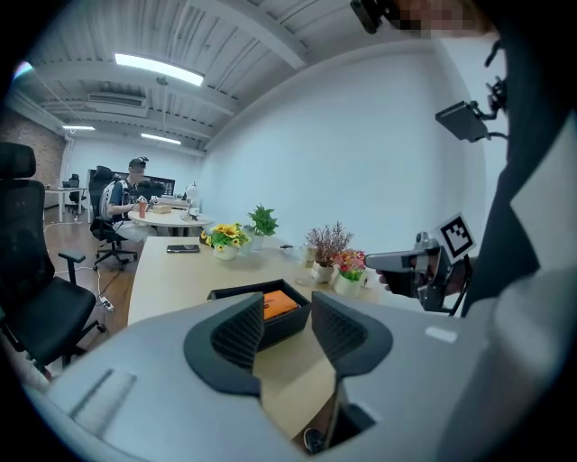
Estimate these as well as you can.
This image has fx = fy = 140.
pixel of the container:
(x=287, y=329)
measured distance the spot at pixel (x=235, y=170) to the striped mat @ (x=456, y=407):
Can't see any striped mat.
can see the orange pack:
Y.
